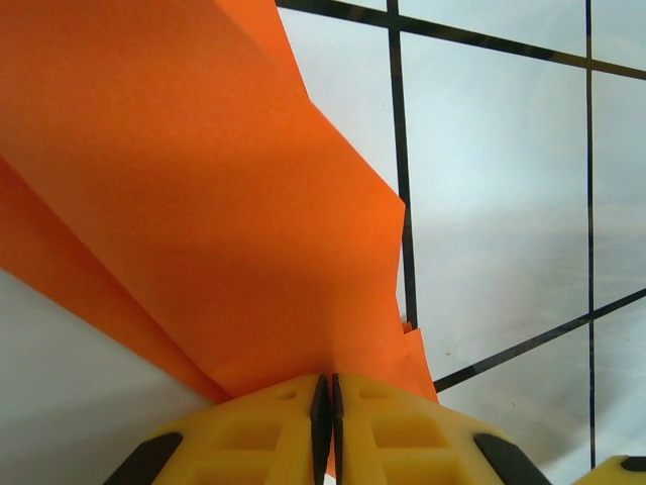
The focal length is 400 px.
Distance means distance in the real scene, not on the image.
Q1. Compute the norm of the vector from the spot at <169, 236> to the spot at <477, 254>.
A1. A string stretched from the spot at <169, 236> to the spot at <477, 254> would measure 92 millimeters.

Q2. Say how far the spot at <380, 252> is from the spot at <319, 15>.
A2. The actual distance between the spot at <380, 252> and the spot at <319, 15> is close to 56 millimeters.

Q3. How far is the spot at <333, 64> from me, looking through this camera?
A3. The z-distance from the camera to the spot at <333, 64> is 92 millimeters.

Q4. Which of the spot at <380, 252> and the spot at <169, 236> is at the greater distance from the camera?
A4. Of the spot at <380, 252> and the spot at <169, 236>, the one sitting further away is the spot at <380, 252>.

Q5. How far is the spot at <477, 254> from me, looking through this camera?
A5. From where the picture was taken, the spot at <477, 254> is about 123 millimeters away.

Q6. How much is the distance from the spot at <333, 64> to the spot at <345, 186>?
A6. distance from the spot at <333, 64> to the spot at <345, 186> is roughly 29 millimeters

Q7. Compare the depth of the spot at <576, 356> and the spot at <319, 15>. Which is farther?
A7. Of the spot at <576, 356> and the spot at <319, 15>, the more distant from the viewpoint is the spot at <576, 356>.

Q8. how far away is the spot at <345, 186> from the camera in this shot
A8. Looking through the camera, the spot at <345, 186> is about 90 millimeters away.

